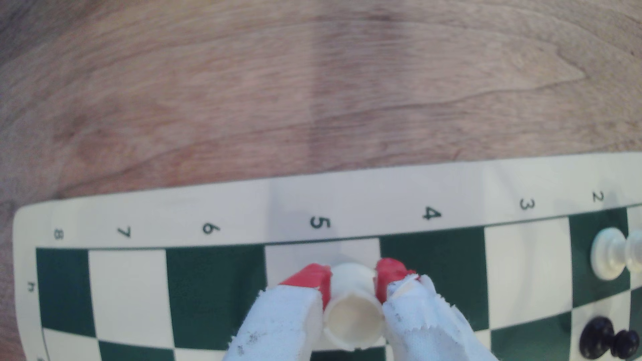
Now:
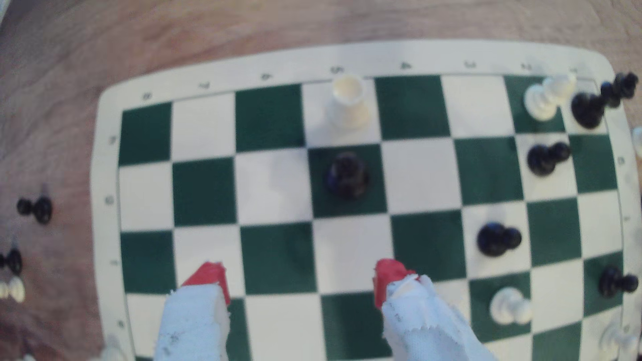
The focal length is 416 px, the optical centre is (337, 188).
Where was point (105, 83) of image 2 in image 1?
[17, 198]
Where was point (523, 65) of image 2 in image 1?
[594, 194]
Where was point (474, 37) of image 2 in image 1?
[536, 153]
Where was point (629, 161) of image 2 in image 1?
out of view
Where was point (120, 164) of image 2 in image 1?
[43, 324]
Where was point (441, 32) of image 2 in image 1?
[488, 148]
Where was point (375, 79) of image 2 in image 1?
[382, 239]
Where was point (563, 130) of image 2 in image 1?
[628, 287]
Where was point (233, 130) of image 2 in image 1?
[168, 310]
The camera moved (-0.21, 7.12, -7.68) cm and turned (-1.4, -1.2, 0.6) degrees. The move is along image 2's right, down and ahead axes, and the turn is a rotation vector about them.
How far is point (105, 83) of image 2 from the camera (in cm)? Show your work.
Match in image 1: (17, 198)
Lens distortion: too large to triangulate
Depth by eye ≈ 21.9 cm
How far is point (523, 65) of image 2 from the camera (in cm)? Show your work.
Match in image 1: (594, 194)
Lens distortion: too large to triangulate
Depth by eye ≈ 21.1 cm
